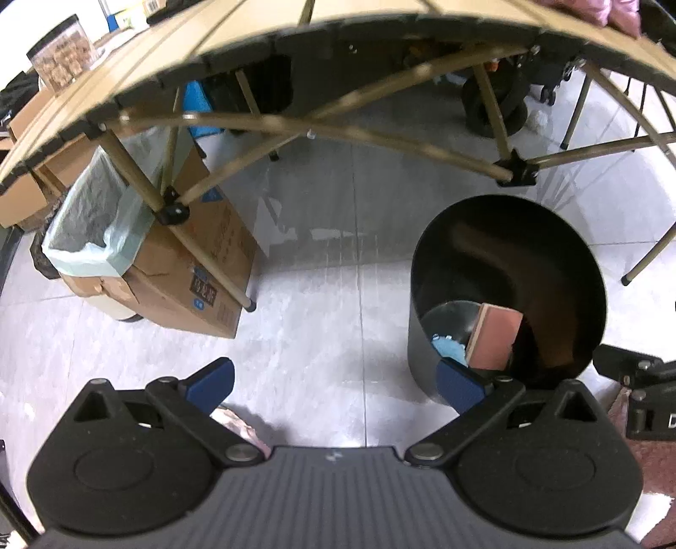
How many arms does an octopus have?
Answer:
Eight
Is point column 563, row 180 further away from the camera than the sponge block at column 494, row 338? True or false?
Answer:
True.
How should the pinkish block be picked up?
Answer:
Reach down from above with the jaws open, grip its sides gently, and lift it straight up.
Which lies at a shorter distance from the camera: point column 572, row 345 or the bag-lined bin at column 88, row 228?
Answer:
Point column 572, row 345.
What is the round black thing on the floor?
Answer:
An open bin
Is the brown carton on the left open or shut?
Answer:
It is open at the top.
